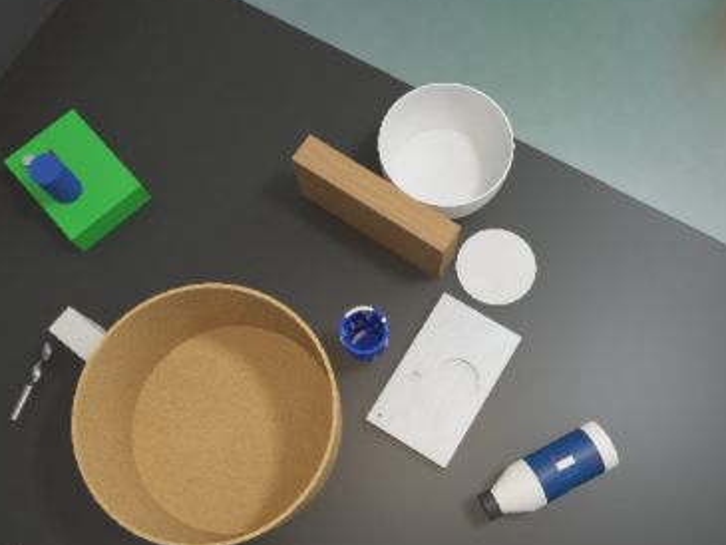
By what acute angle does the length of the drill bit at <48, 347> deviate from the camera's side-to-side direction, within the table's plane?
about 69 degrees
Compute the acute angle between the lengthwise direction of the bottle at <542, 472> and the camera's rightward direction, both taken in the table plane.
about 27 degrees
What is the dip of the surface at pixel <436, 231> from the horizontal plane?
about 1 degree
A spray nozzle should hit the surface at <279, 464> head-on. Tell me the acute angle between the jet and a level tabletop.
about 90 degrees
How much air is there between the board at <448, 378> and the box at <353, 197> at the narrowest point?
about 2.0 cm
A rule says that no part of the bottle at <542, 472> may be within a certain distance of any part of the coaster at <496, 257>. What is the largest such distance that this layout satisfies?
about 15.5 cm
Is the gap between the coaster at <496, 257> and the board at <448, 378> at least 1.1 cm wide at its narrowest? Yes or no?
yes
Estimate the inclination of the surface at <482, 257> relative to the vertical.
about 90 degrees
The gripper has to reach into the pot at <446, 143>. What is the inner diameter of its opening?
about 14.1 cm
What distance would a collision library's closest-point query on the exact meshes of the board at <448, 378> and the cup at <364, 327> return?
about 2.2 cm
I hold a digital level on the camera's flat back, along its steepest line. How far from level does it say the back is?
about 18 degrees
